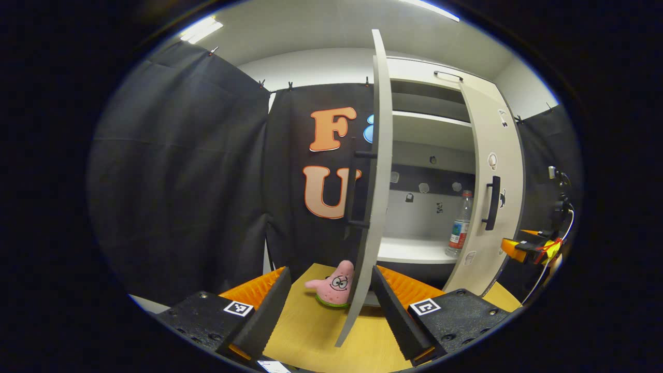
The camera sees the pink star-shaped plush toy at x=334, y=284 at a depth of 49.2cm.
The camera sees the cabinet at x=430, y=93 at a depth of 43.4cm.
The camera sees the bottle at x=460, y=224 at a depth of 35.7cm.
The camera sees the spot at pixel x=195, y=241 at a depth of 48.0cm.
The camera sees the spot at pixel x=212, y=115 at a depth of 52.6cm.
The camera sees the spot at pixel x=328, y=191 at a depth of 87.6cm.
